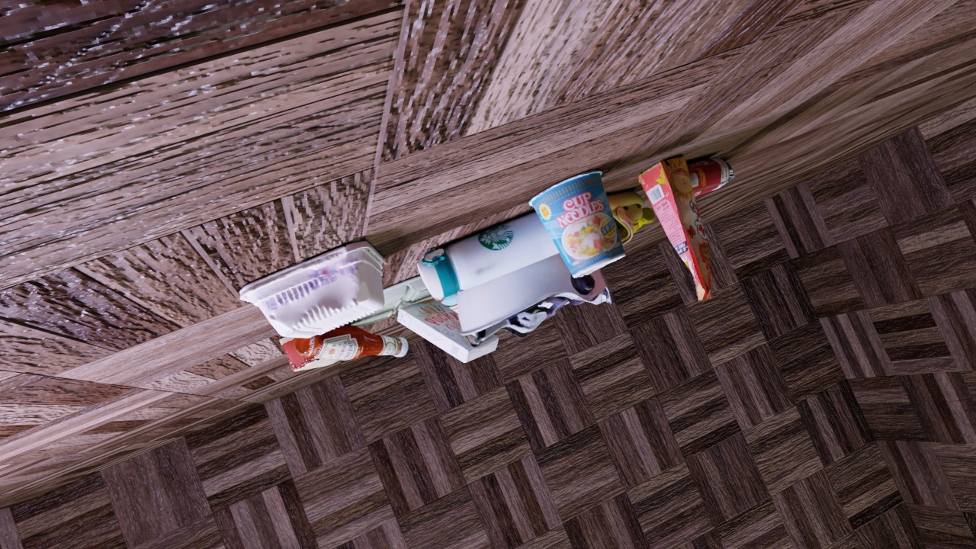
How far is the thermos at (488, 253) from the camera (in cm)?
93.8
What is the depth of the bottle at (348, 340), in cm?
113.9
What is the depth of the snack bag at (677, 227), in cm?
101.0
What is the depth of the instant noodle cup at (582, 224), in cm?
86.2
